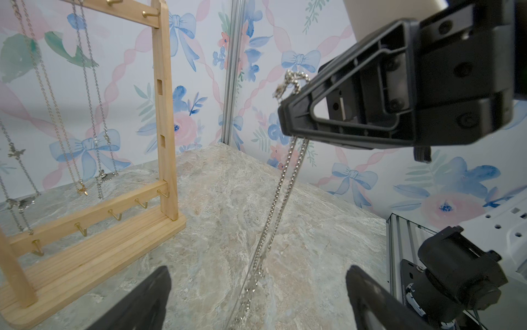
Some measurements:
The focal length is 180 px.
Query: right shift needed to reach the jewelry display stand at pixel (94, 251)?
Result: No
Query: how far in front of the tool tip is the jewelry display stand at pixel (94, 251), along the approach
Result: 15.4 cm
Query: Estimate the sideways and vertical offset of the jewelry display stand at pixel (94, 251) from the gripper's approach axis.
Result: Left: 27.7 cm, down: 16.7 cm
